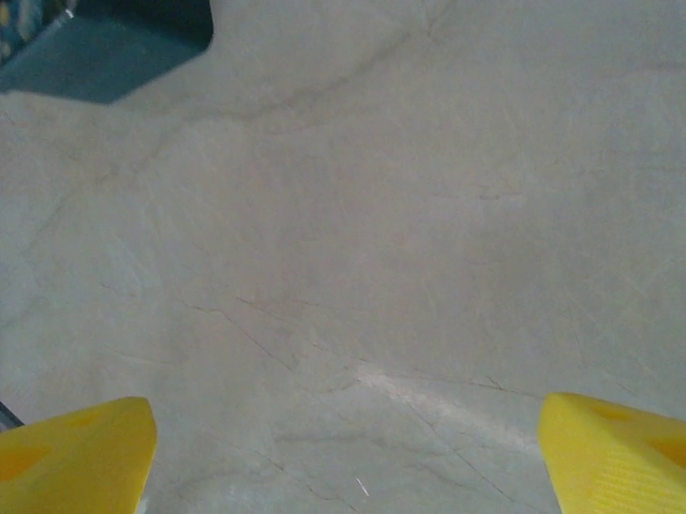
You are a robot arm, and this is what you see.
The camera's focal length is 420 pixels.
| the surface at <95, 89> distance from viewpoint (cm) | 26.2 |
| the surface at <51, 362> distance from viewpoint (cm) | 40.7 |
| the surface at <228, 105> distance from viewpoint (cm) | 23.5 |
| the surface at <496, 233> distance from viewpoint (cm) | 16.9 |
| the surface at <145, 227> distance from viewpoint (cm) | 29.3 |
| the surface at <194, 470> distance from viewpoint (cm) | 30.5 |
